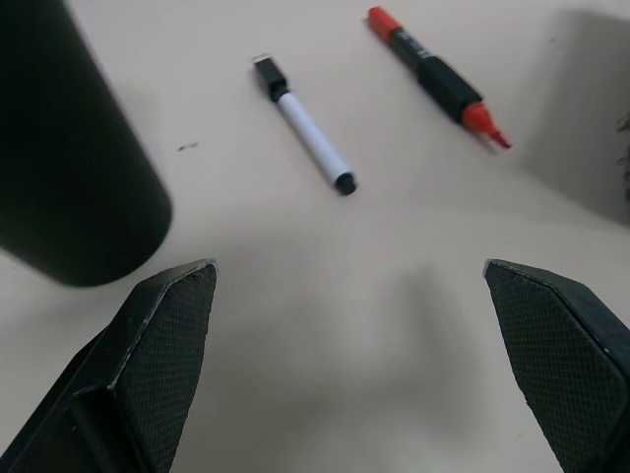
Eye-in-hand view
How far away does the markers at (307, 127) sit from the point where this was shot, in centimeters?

17.8 centimeters.

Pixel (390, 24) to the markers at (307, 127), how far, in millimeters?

90 millimeters.

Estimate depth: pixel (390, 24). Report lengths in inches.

8.4 inches.

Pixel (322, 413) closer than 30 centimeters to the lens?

Yep.

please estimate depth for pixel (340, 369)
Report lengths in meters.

0.121 meters.

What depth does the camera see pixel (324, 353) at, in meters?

0.124 meters.

